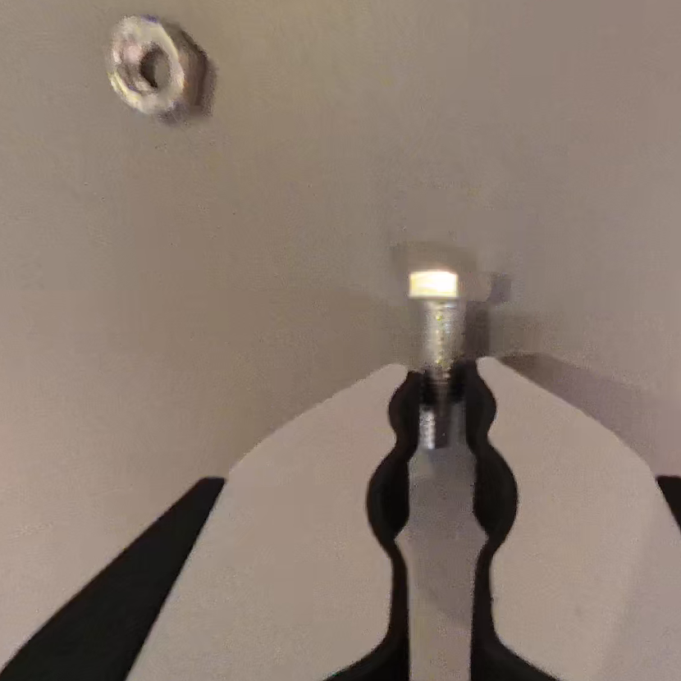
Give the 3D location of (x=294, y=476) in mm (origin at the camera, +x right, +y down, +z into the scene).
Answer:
(-6, 20, 96)

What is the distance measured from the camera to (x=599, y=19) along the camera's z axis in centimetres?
12.5

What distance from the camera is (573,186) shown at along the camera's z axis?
0.436ft

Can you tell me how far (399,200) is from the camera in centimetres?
14.5

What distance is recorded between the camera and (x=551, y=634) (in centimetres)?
6.6

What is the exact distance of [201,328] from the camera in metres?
0.168

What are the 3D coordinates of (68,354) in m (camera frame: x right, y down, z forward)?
(-0.066, 0.006, 0.182)

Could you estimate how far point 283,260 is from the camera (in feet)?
0.515

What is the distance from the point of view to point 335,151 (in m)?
0.147

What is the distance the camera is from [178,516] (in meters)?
0.091

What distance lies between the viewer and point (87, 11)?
0.156m

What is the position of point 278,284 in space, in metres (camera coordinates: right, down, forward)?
(-0.012, -0.011, 0.159)
